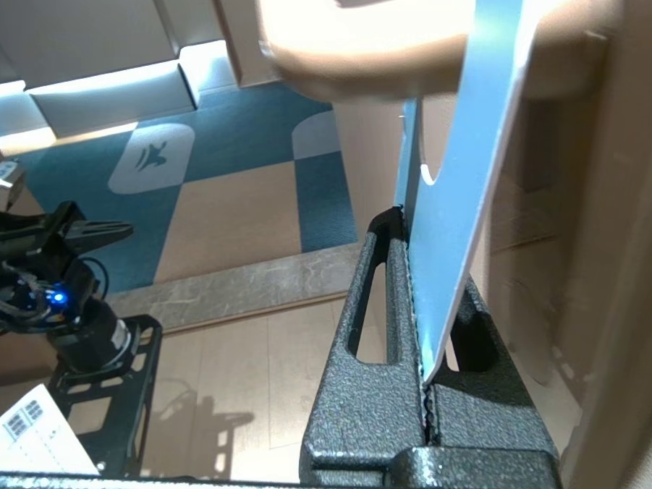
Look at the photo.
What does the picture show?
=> A black gripper holds a thin light-blue panel above a pale floor, with a teal and beige checked mat behind and black robotic equipment on the left.
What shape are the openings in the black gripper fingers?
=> Long, rounded slots
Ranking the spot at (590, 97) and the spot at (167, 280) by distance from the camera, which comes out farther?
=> The spot at (167, 280)
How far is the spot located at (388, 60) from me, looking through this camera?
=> 0.09 metres
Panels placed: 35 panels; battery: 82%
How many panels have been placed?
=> 35 panels have been placed.
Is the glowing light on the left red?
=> No, it's blue.
